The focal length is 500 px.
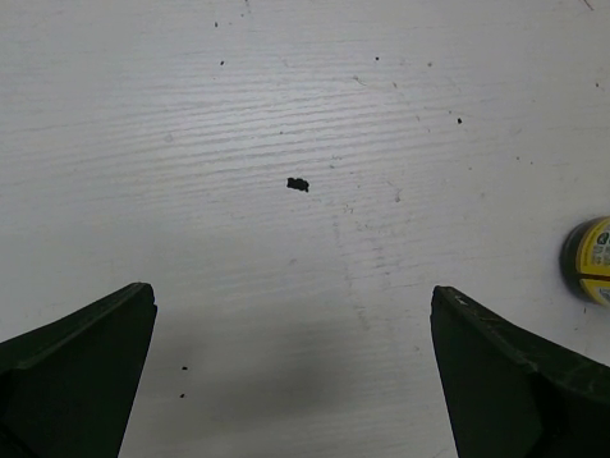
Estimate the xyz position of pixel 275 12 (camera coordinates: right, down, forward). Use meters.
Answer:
(-0.014, -0.101, 0.235)

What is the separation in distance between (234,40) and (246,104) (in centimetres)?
3.0

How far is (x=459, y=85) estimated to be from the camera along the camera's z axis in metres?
0.246

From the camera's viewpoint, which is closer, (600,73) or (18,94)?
(18,94)

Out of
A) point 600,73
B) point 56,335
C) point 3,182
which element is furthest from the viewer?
point 600,73

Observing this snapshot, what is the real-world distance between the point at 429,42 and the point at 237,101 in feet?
0.319

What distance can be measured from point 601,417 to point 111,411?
0.339 feet

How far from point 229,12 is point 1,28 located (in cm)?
10.0

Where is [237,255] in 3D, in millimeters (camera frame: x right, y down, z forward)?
(-31, 12, 232)

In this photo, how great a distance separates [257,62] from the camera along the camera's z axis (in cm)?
23.4

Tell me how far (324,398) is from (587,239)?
0.477 feet

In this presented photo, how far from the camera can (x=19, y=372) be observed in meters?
0.082

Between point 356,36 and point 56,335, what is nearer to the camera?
point 56,335

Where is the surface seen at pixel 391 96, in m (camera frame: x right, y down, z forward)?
(0.042, -0.063, 0.241)

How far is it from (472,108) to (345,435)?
0.170 metres

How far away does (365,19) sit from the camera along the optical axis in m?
0.240

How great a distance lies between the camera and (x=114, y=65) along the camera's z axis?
8.91 inches

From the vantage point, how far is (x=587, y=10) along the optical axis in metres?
0.254

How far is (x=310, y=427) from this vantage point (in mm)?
236

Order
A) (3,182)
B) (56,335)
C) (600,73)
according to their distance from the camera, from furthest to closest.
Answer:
(600,73) > (3,182) > (56,335)

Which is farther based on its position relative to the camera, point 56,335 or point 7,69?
point 7,69

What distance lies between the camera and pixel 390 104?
24.1cm

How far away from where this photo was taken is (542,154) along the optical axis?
25.0 cm
